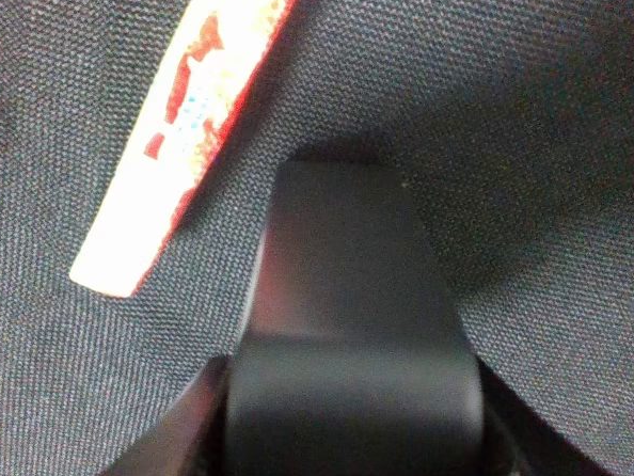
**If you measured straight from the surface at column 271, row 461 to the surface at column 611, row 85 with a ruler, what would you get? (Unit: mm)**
132 millimeters

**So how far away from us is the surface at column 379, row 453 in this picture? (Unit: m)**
0.088 meters

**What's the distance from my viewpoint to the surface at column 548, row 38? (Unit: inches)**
6.3 inches

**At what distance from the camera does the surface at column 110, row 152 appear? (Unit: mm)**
176 millimeters

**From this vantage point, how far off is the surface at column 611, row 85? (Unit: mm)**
166 millimeters

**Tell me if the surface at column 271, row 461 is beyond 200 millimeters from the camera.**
No

